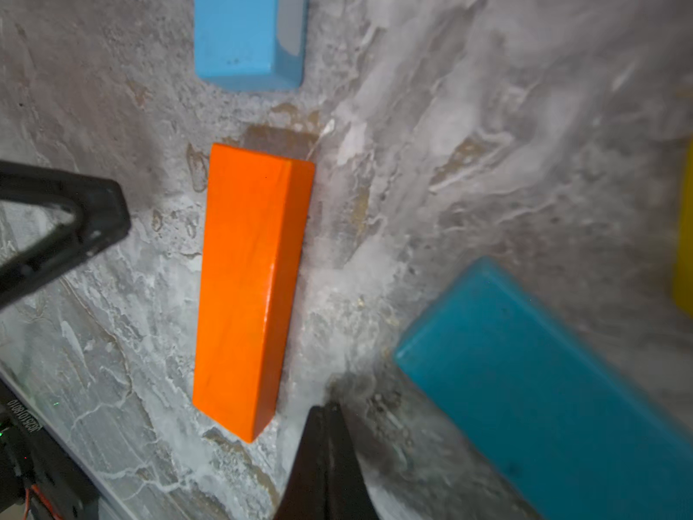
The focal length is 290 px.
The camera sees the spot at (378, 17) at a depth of 0.07 m.
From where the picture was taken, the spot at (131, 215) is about 0.12 m away.
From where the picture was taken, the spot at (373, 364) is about 0.09 m away.
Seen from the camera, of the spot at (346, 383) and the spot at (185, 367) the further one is the spot at (185, 367).
